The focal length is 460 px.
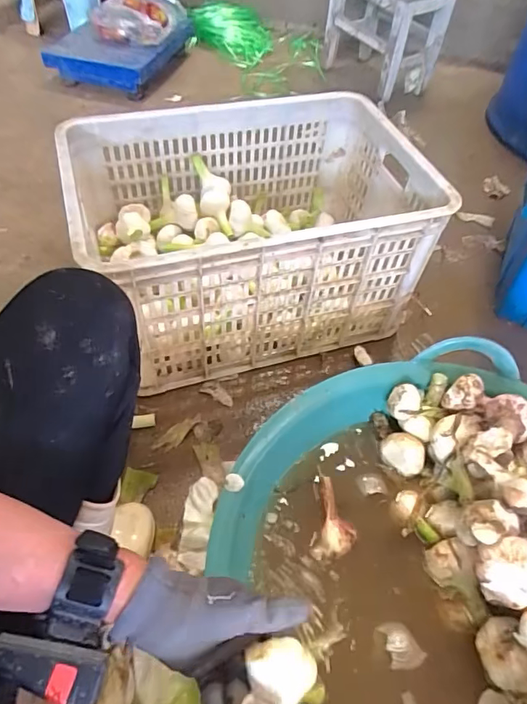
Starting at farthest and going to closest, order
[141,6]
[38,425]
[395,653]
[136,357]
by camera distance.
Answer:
[141,6]
[395,653]
[136,357]
[38,425]

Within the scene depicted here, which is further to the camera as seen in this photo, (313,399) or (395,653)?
(313,399)

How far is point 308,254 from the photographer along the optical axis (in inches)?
24.65

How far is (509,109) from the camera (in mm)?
1324

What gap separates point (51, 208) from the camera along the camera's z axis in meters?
1.077

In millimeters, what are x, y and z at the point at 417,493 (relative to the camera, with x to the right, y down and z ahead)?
(192, 176, 579)

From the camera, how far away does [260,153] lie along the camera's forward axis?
0.853 m

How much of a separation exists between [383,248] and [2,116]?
119.1 cm

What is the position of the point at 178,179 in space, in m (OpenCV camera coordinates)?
(-0.154, -0.314, 0.840)

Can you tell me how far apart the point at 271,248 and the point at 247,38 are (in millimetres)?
1266

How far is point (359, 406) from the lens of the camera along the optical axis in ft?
2.012

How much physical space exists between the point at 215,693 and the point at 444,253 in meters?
0.951

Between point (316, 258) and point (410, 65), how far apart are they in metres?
1.120

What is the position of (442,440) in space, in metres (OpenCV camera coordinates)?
(0.216, 0.107, 0.562)

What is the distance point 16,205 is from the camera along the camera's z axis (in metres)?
1.063

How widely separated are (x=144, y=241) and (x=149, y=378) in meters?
0.233

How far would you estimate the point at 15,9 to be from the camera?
1.494 m

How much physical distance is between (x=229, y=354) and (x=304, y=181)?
41.9 centimetres

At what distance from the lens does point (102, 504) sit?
1.361 ft

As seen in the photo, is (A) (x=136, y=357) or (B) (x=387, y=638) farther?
(B) (x=387, y=638)

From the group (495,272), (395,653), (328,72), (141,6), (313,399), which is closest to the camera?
(395,653)

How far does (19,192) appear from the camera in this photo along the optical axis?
1.087 metres

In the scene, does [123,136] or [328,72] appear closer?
[123,136]
